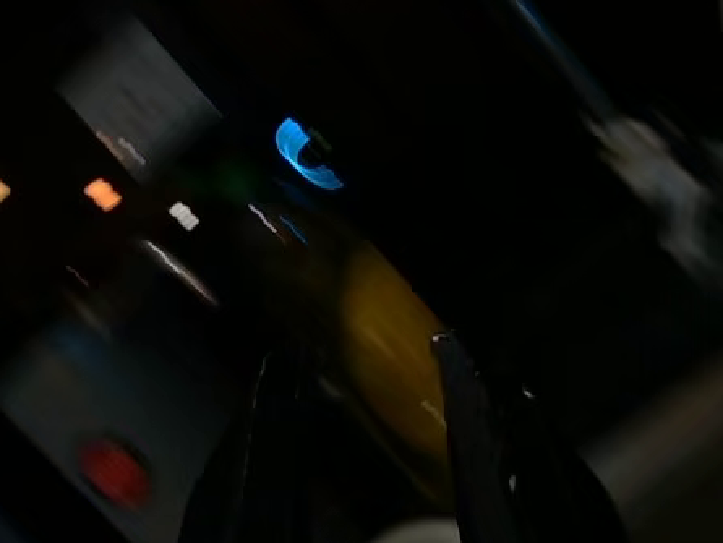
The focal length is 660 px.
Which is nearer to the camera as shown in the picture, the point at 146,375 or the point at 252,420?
the point at 252,420

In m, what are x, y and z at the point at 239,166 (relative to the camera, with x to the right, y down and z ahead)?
(-0.084, -0.073, 0.449)

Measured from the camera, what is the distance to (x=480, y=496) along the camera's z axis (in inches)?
3.21

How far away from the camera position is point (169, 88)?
0.46 meters

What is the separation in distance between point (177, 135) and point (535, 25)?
248mm

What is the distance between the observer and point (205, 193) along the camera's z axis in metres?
0.45

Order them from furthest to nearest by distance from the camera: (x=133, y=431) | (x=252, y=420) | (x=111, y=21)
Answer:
(x=111, y=21) → (x=133, y=431) → (x=252, y=420)

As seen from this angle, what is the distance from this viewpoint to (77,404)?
0.35 m

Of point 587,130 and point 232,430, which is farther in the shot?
point 587,130

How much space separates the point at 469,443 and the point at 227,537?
35mm

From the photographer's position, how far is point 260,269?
417 millimetres

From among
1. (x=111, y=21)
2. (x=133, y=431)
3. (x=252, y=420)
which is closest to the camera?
(x=252, y=420)

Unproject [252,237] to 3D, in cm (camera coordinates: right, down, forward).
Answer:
(-7.0, -2.2, 42.0)

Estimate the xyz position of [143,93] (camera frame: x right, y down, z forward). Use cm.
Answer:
(-15.4, -12.6, 45.4)

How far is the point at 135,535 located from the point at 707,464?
313 mm

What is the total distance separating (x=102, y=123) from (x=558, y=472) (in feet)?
1.47

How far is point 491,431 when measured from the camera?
0.08 metres

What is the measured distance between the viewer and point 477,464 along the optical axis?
8.4 cm

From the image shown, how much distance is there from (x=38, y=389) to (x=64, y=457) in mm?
41

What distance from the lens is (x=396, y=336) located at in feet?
1.37

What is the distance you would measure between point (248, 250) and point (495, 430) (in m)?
0.35

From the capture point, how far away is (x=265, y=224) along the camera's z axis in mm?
417
